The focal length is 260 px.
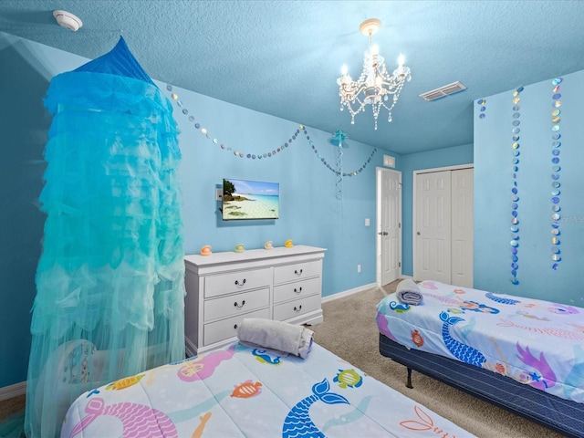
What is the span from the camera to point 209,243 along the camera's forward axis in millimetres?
2783

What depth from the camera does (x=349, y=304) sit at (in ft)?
12.3

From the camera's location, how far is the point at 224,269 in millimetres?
2369

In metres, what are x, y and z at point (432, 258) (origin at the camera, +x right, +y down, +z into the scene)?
(2.59, 0.73, 4.88)

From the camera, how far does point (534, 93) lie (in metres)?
2.49

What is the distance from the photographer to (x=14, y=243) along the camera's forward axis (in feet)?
6.11

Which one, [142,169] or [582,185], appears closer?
[142,169]

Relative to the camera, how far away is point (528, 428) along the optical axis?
1.59 m

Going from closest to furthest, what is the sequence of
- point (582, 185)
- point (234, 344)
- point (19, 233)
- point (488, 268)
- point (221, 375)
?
point (221, 375), point (234, 344), point (19, 233), point (582, 185), point (488, 268)

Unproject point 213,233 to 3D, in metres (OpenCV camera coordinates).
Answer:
(-0.83, 0.15, 2.82)

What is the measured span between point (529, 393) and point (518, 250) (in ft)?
5.23

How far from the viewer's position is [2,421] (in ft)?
5.32

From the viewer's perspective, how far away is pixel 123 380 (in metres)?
1.10

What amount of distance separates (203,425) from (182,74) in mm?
2536

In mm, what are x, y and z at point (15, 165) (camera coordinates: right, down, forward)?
(-1956, -378, 1873)

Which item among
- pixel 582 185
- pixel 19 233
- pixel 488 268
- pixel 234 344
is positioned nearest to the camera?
pixel 234 344

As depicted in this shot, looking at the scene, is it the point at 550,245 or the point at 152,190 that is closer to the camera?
the point at 152,190

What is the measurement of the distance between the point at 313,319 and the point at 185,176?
6.95 ft

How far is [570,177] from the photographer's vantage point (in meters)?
2.33

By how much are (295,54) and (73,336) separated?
233 cm

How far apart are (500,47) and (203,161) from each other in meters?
2.66

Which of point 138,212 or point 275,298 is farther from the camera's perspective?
point 275,298

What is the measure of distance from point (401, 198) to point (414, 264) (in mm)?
1298
